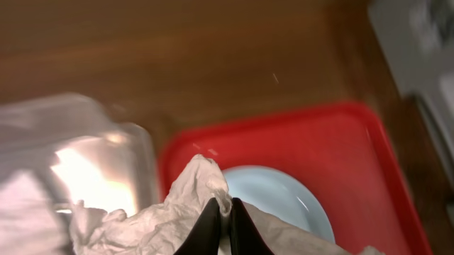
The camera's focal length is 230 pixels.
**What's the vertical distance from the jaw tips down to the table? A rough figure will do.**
~19 cm.

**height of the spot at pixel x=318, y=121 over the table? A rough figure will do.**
~0 cm.

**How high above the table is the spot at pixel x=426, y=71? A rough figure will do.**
~4 cm.

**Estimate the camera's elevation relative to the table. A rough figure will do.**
~29 cm.

